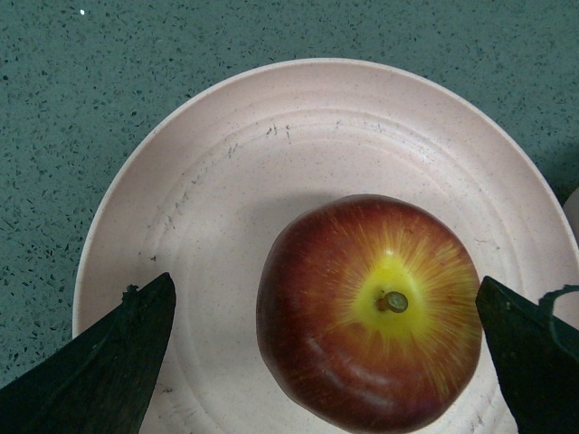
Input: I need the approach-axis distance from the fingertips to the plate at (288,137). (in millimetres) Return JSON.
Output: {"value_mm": 104}
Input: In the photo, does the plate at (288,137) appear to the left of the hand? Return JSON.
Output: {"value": true}
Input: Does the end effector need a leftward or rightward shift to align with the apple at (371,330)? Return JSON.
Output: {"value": "right"}
